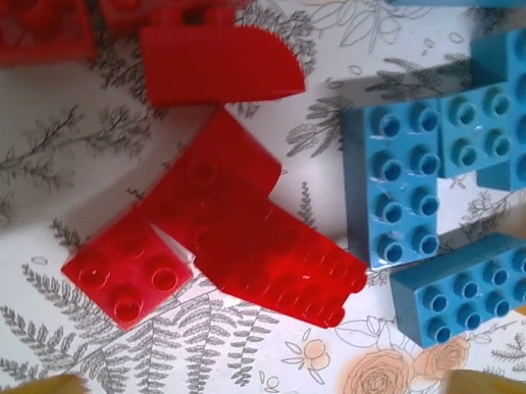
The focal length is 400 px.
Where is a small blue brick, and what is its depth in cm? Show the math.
Pixel: (444, 295)
Edges: (451, 251), (480, 324)
Apparent span = √((480 - 451)² + (324 - 251)²) = 79 px
Real span ≈ 3.5 cm
Depth = focal length · real span / apparent span = 400 · 3.5 / 79 = 17.7 cm
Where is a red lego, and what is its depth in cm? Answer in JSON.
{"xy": [5, 33], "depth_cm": 10.7}
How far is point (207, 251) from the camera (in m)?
0.132
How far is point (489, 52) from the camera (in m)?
0.159
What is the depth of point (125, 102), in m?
0.138
